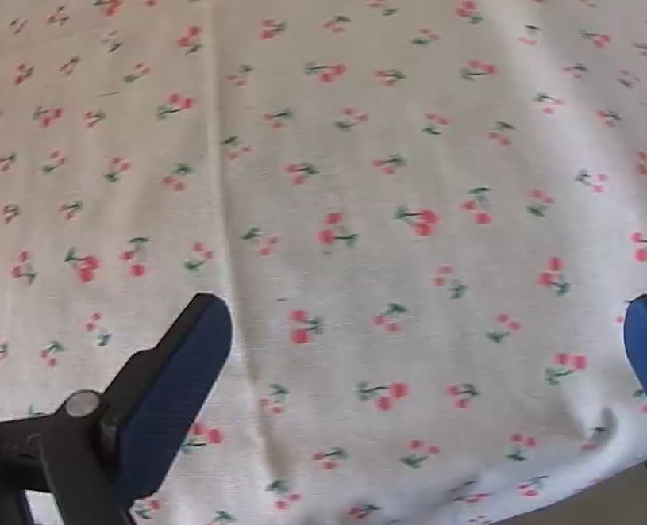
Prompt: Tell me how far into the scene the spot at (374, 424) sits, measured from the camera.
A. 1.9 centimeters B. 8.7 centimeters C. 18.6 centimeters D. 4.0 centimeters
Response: C

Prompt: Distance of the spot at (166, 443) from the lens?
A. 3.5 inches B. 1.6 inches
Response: A

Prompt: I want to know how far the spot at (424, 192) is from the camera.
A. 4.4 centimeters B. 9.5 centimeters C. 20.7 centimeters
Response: C

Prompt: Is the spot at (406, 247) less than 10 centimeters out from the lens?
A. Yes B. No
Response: B

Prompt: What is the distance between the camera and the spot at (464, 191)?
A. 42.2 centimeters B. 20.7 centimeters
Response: B

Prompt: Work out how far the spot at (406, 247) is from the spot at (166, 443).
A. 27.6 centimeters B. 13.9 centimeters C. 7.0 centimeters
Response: B

